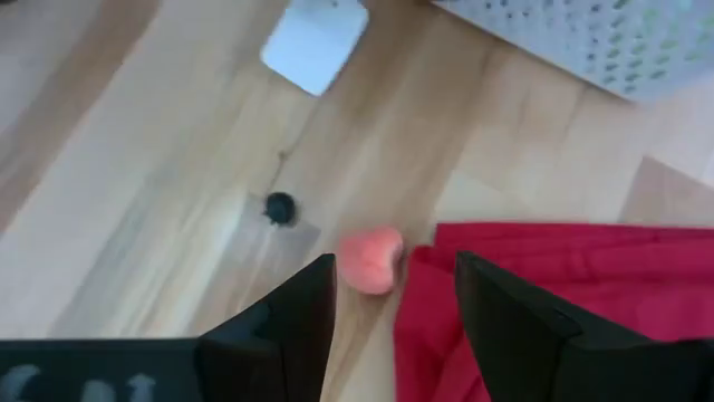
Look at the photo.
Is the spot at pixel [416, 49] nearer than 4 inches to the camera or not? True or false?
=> false
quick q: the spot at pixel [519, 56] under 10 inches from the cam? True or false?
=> true
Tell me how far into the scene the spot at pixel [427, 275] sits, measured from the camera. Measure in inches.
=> 6.1
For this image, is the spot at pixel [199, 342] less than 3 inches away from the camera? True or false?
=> true
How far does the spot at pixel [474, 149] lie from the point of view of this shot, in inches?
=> 7.4
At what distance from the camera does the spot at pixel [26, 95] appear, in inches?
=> 7.2
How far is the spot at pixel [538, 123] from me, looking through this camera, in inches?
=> 7.5
